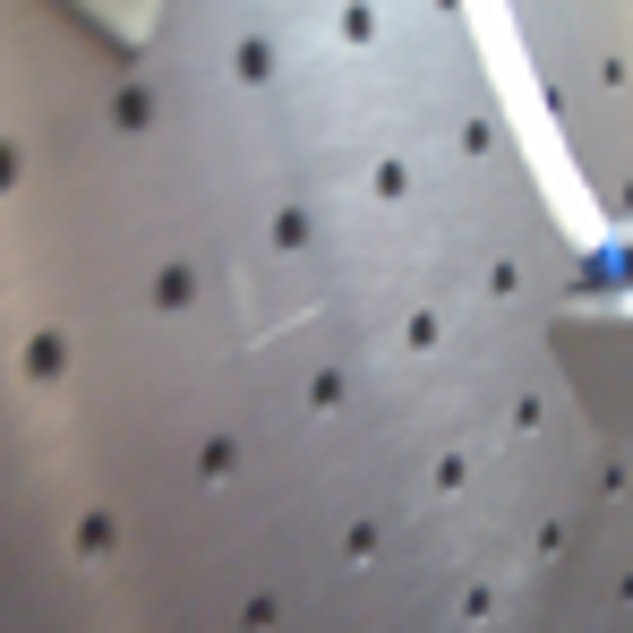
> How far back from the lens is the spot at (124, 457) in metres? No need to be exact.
approximately 0.15 meters
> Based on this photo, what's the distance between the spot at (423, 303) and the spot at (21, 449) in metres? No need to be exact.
approximately 0.08 meters
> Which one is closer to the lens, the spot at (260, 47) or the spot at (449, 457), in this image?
the spot at (260, 47)
